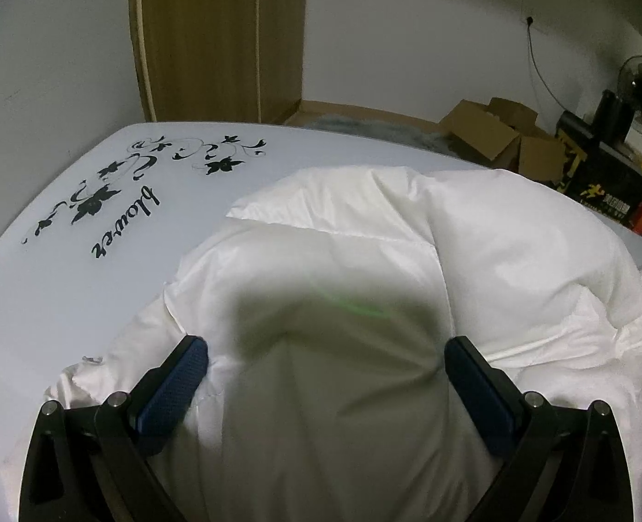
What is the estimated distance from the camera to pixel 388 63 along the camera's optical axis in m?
1.167

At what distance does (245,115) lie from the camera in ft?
2.945

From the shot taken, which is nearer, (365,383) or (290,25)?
(365,383)

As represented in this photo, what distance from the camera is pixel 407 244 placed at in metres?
0.186

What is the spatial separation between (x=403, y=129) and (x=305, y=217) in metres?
1.239

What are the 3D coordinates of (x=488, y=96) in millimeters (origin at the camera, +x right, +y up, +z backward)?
(864, 853, -1099)

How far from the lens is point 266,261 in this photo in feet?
0.553

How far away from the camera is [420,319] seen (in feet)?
0.504

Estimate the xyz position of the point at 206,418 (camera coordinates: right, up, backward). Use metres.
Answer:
(-0.054, -0.074, -0.111)

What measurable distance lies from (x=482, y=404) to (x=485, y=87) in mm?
1581

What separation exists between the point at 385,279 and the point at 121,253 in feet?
0.673

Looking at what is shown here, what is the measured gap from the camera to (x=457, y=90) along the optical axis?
3.760 ft

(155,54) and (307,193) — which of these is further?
(155,54)

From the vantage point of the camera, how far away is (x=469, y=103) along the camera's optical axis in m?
0.916

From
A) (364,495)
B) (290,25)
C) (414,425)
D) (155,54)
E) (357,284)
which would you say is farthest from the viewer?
(290,25)

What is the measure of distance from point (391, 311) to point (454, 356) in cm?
6.0

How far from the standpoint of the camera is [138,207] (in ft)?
0.762

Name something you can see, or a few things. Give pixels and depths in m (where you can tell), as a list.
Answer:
- white table (55, 246)
- tall wooden cabinet (221, 33): 0.585 m
- black-and-yellow box (609, 177)
- large white puffy garment (378, 269): 0.175 m
